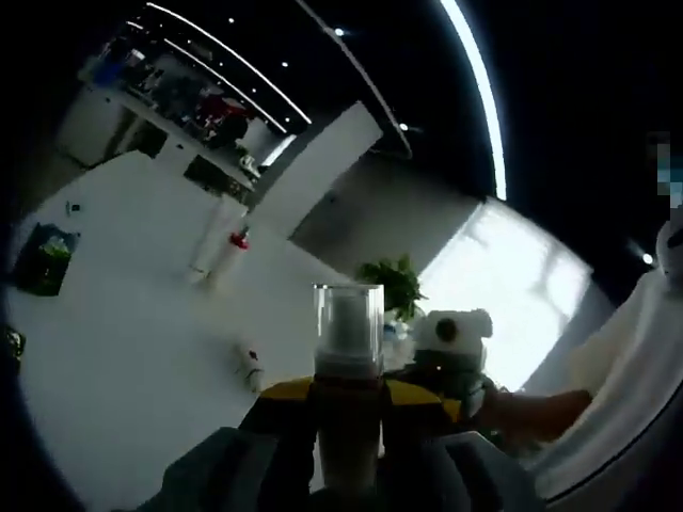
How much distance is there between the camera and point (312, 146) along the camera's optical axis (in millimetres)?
2355

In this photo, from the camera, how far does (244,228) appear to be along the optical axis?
383 millimetres

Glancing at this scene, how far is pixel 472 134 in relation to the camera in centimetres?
197.7

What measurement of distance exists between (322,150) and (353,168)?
52.17 inches

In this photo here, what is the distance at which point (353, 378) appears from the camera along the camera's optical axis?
0.097 meters

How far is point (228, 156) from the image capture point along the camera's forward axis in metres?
2.648

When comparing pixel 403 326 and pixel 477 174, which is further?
pixel 477 174

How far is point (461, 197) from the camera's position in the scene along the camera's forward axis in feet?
8.485

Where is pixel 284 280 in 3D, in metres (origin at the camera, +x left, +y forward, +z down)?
(0.237, 0.768, 0.005)

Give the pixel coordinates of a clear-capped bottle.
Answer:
[348,373]

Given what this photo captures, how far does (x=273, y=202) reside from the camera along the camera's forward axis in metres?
2.539

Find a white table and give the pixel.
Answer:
(117, 352)

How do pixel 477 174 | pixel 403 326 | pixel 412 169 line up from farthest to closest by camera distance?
pixel 412 169, pixel 477 174, pixel 403 326

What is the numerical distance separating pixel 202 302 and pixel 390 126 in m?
3.395

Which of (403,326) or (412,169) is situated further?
(412,169)

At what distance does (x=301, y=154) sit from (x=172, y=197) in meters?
2.175

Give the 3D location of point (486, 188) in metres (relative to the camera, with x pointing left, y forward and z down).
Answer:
(-1.790, 2.452, -1.208)

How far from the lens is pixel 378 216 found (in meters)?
3.080

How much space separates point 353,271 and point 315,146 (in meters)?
1.694
